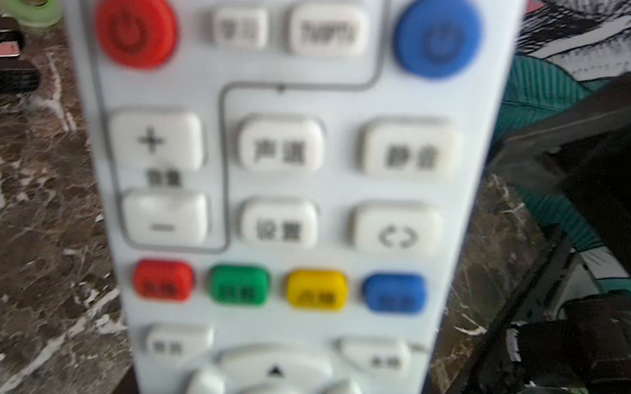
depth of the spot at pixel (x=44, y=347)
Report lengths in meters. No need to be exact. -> Depth: 0.24 meters.
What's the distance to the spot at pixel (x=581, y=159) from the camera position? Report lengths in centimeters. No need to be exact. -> That's 20 centimeters.
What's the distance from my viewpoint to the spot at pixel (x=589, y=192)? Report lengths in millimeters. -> About 217 millimeters.
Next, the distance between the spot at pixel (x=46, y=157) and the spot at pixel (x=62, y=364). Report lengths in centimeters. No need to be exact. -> Around 13 centimeters, point to point.
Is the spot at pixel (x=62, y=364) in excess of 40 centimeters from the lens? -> no
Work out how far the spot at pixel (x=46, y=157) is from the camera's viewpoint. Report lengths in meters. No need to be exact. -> Somewhere near 0.27 meters.
